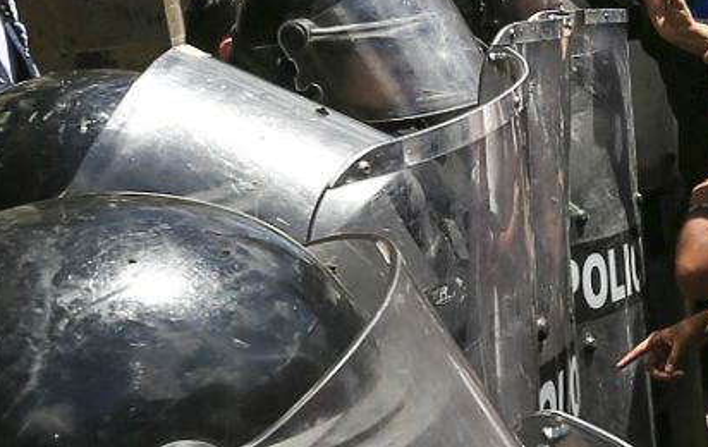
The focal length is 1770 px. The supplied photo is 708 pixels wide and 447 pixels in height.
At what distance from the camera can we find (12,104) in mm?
3047

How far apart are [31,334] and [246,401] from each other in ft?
0.70

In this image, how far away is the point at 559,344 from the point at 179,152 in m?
0.88

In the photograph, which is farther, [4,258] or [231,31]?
[231,31]

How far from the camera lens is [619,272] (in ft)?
12.7

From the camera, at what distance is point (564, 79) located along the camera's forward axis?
11.9 ft

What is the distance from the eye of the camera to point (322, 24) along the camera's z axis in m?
3.91

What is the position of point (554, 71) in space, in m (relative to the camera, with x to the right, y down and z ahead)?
(0.40, -0.31, 3.54)

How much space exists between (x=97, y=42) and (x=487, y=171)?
6051mm

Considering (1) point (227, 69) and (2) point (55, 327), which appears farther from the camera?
(1) point (227, 69)

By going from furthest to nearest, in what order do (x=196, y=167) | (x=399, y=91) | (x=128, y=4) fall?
(x=128, y=4) > (x=399, y=91) > (x=196, y=167)

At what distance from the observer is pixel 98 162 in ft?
8.75

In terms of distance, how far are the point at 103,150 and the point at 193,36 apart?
2547 millimetres

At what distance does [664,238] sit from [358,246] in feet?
8.71

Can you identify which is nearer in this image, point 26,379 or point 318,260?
point 26,379

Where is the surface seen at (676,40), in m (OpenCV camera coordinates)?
(0.74, -0.42, 4.03)

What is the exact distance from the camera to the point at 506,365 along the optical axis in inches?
102

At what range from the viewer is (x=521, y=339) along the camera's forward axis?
266 centimetres

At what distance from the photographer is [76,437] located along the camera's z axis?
5.35 feet

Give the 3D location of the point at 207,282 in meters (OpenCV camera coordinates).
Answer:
(-0.14, 0.06, 1.74)

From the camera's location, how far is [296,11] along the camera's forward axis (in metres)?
3.97

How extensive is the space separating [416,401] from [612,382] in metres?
2.10

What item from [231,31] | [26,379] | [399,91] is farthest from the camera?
[231,31]
